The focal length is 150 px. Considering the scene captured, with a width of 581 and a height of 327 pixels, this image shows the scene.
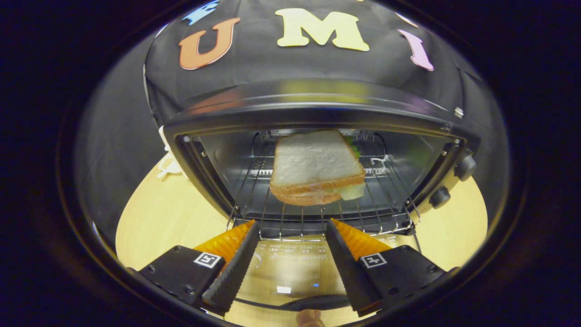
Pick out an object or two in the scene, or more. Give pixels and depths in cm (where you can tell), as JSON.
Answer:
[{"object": "light wooden table", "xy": [168, 213]}, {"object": "black toaster oven", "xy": [317, 113], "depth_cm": 7.7}, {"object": "dark handle bar", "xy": [295, 302]}, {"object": "wire rack", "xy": [317, 213]}]

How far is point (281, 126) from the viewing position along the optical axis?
85mm

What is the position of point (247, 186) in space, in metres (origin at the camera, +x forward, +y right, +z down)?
(0.215, -0.071, 0.030)

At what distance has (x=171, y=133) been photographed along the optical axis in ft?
0.270

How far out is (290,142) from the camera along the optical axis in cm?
20.1

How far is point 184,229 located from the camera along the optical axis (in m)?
0.194

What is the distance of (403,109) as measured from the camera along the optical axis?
0.074 metres

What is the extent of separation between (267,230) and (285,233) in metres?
0.024

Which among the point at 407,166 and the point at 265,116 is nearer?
the point at 265,116

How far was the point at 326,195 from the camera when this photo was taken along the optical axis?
0.487 ft

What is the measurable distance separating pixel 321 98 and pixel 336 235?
12.2 cm

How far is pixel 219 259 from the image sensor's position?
6.6cm

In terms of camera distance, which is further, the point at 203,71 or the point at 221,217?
the point at 203,71

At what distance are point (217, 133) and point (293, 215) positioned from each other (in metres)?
0.146

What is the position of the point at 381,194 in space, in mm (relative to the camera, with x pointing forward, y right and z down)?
(209, 142, 47)

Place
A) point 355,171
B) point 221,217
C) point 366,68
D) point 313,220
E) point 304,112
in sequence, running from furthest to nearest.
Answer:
point 366,68, point 221,217, point 313,220, point 355,171, point 304,112

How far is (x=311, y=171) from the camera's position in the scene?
156 millimetres

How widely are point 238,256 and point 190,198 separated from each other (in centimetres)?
24.3
